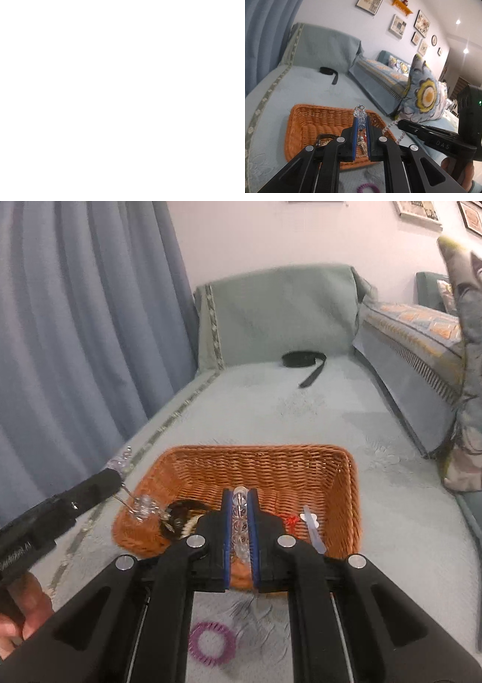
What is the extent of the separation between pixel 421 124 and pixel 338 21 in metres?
1.28

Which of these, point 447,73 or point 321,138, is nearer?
point 321,138

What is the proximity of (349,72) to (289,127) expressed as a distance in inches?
37.75

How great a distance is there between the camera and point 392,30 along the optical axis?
1.24 metres

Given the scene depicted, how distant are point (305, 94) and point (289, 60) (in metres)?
0.61

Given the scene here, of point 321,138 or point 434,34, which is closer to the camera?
point 321,138

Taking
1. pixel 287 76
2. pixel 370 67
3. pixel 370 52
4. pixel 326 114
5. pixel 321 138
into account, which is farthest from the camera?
pixel 370 52

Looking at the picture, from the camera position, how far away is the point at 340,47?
0.96 meters

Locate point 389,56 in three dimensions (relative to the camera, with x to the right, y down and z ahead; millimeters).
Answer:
(358, -545, 1279)

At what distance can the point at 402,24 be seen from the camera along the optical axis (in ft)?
4.03

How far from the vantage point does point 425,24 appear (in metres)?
1.39

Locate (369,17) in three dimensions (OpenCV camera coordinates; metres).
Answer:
(0.078, -1.034, 1.025)

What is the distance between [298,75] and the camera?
59.1 centimetres

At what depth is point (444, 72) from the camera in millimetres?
3659

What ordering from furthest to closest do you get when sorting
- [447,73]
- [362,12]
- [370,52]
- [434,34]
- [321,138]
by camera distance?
[447,73] > [434,34] > [370,52] > [362,12] > [321,138]

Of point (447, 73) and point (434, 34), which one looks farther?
point (447, 73)

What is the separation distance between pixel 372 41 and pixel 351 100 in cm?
103.9

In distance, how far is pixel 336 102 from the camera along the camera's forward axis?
1.553 feet

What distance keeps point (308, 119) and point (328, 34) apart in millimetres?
928

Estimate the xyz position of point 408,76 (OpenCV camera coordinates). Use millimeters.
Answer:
(242, -107, 493)

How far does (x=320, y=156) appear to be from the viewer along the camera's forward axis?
61mm

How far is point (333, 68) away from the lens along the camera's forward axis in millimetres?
987

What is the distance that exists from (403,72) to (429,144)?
133.1 cm
